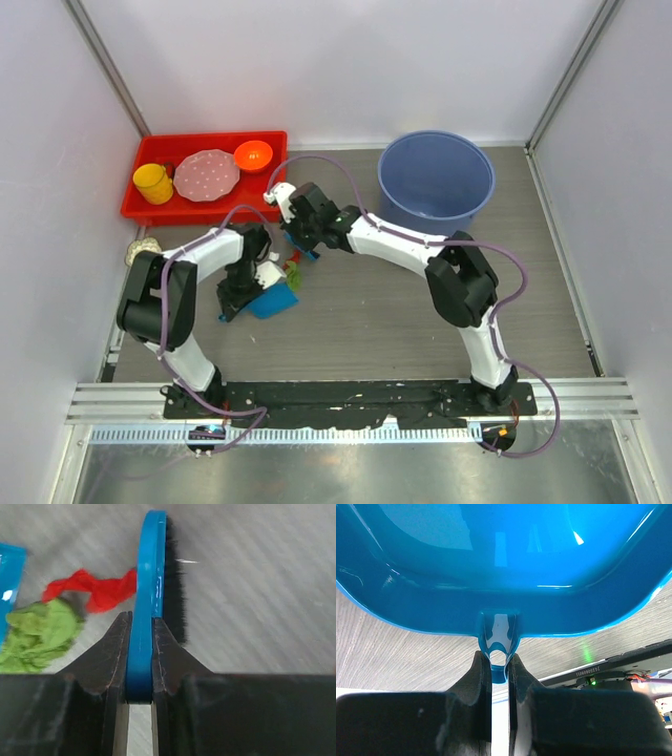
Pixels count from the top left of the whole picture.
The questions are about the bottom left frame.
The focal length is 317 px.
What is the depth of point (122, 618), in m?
0.137
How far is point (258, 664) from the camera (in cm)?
24.3
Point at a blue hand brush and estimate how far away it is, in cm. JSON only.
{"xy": [153, 576], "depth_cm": 15.0}
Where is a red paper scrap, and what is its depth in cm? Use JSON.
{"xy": [92, 589], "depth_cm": 23.1}
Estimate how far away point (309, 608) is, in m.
0.242
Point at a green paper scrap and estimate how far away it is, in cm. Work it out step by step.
Position in the image: (41, 633)
Opposite edges: (7, 636), (76, 636)
Span in the image = 76 - 7 = 69 px
Physical span ≈ 4.7 cm
Depth = focal length × physical span / span in the image = 317 × 4.7 / 69 = 21.6 cm
